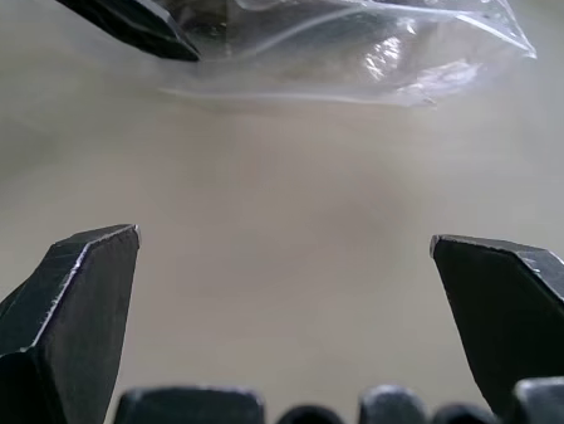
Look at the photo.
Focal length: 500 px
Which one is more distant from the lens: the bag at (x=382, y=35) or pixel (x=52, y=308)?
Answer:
bag at (x=382, y=35)
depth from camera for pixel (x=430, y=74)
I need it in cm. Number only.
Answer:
22.2
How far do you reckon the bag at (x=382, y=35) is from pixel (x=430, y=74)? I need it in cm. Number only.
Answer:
2.8
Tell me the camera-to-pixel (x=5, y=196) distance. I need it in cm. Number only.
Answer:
20.4
